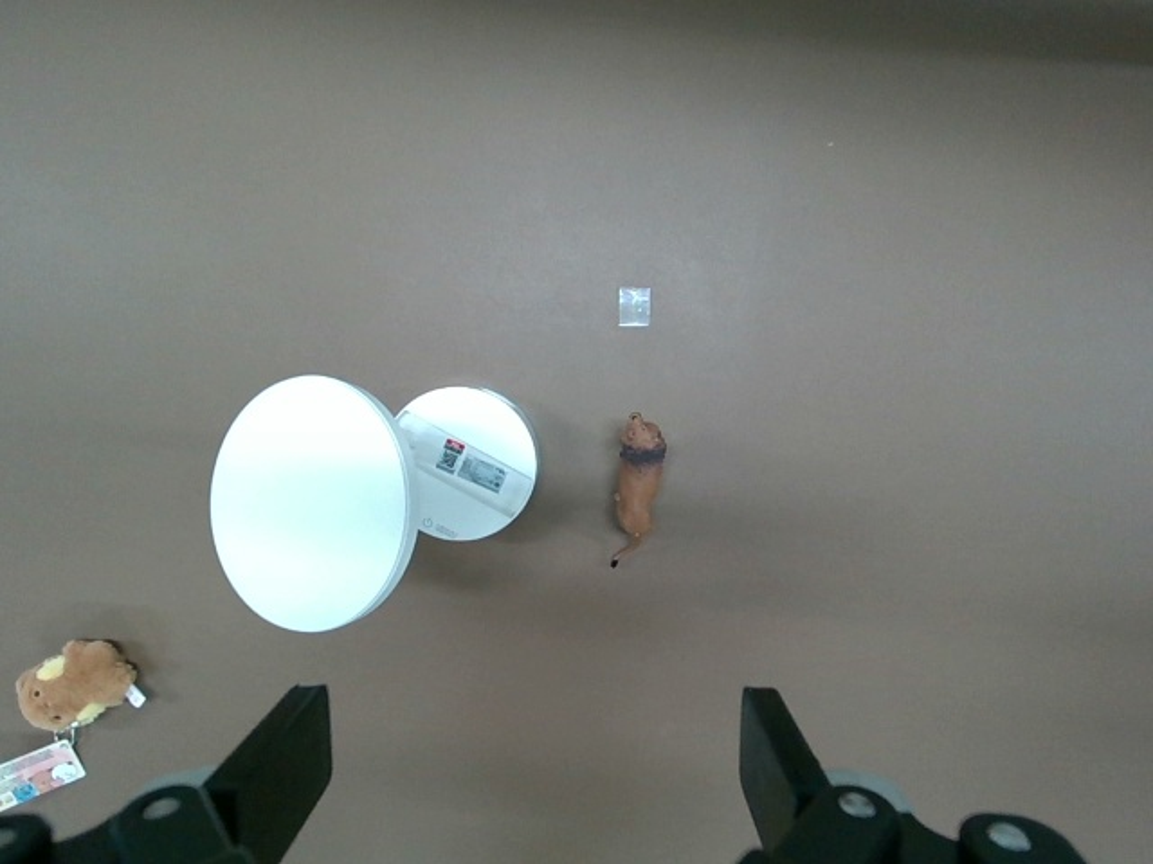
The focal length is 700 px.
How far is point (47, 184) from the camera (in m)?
0.54
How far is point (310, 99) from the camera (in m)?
0.53
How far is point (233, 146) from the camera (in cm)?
53.3
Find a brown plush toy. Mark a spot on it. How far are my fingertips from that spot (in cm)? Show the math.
Where the fingertips would meet: at (538, 703), depth ≈ 16.4 cm
Brown plush toy: at (81, 683), depth ≈ 54.9 cm
Ahead = object depth − fingertip depth = 54.9 − 16.4 = 38.5 cm
Right of the fingertips ≈ -38.6 cm
Down from the fingertips ≈ 13.1 cm
Total distance = √(ahead² + right² + down²) = √(38.5² + (-38.6)² + 13.1²) = 56.1 cm
